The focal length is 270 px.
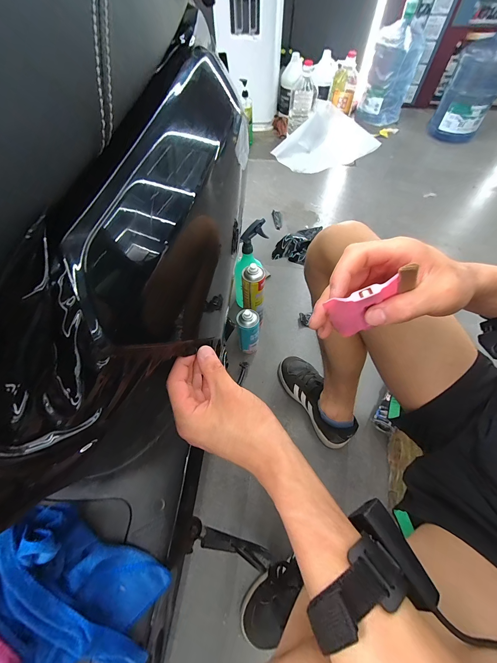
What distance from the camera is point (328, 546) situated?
0.186m

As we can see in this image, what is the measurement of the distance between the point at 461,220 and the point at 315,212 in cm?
68.7

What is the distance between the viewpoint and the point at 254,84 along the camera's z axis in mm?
1526

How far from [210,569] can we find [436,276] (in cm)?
73.8

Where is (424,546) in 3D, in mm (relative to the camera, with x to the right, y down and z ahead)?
(209, 255, 314)

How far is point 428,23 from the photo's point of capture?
152.9 centimetres

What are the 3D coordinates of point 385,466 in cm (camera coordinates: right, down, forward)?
(35.5, 35.0, 68.7)

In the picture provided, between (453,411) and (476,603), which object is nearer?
(476,603)

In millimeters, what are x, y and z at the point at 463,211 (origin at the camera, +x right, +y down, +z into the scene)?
(1054, -586, 1303)

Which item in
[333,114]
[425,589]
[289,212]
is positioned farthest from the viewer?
[333,114]

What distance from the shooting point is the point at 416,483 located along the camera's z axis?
1.410 feet

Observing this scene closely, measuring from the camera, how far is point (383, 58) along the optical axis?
1.500 m

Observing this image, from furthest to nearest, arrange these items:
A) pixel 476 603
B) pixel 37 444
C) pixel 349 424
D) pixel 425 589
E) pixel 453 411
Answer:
pixel 349 424
pixel 453 411
pixel 476 603
pixel 425 589
pixel 37 444

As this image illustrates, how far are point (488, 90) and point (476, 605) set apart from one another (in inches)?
88.82

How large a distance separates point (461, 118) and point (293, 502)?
2270 mm

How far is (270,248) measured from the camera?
3.690ft

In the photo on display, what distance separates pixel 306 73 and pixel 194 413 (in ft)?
6.341

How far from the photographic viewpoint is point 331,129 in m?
1.558

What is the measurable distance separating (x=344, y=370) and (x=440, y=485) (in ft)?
0.753

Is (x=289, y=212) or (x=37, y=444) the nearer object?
(x=37, y=444)

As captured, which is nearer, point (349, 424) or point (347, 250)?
point (347, 250)

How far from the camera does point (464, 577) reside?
0.277 m

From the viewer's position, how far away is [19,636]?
0.253 meters
